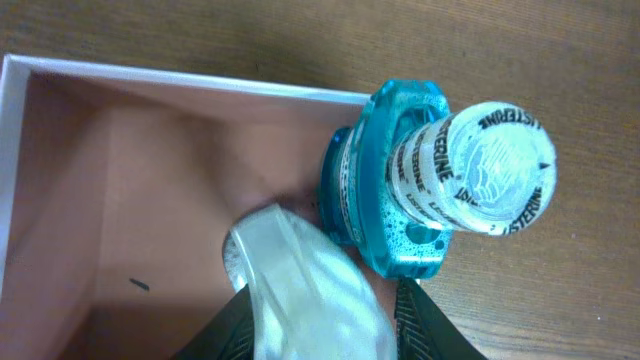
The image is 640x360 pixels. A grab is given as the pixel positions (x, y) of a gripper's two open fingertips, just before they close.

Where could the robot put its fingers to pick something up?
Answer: [[420, 93], [445, 257]]

